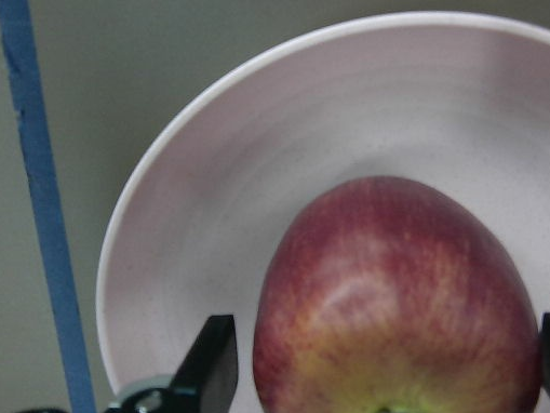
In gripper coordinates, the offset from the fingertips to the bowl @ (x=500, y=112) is 3 cm to the right, 7 cm up and 1 cm forward.
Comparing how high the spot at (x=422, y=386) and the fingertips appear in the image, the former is lower.
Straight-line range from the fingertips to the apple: 6 cm.
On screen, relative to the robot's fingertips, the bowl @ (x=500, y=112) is higher.
